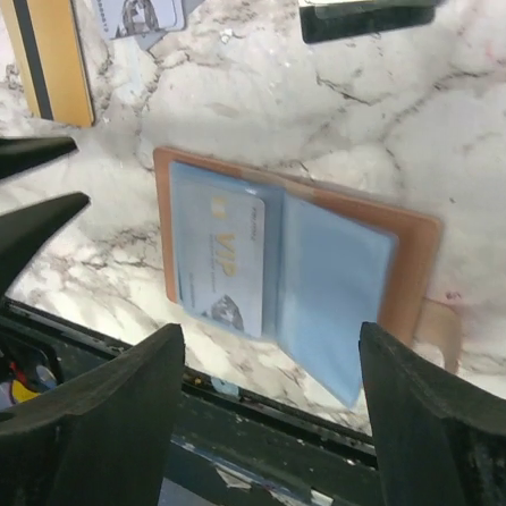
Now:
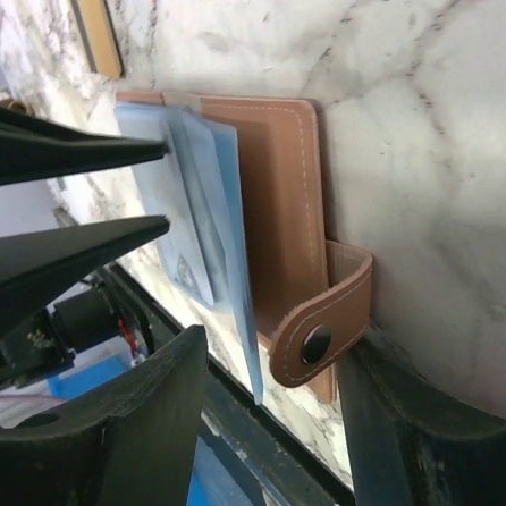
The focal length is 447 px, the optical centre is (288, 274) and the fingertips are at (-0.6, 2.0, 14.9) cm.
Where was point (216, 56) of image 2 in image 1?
[224, 119]
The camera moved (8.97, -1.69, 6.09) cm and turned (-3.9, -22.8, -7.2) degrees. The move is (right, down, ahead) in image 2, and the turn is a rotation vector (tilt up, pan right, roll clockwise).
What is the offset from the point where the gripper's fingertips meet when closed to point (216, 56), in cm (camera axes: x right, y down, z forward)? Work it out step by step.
Match in image 1: (224, 119)
Lens distortion: small
With the camera's turn undone = (224, 119) rotated by (3.9, 22.8, 7.2) degrees = (429, 82)
Parallax in x = 429 - 216 = 213 px
Pixels from centre = 429 - 288 = 141 px
Depth = (focal length * move right - pixels from centre * move ahead) / parallax = (447 * 8.97 - 141 * 6.09) / 213 = (4009.59 - 858.69) / 213 = 3150.9 / 213 = 14.8 cm
Right of the camera = (x - centre x) * depth / focal length = (216 - 288) * 14.8 / 447 = -2.4 cm
Down from the camera = (y - centre y) * depth / focal length = (56 - 274) * 14.8 / 447 = -7.2 cm
From the fingertips = (right, down, depth) - fingertips = (-2.4, -7.2, 14.8) - (-0.6, 2.0, 14.9) = (-1.8, -9.2, -0.1) cm
Would closing now pinch that exact spot? no
